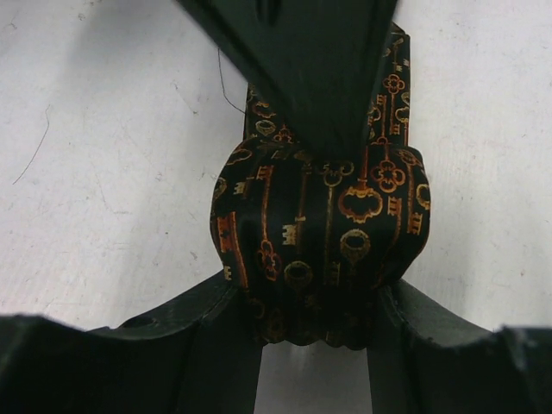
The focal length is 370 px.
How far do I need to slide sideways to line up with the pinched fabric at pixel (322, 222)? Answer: 0.4 cm to the right.
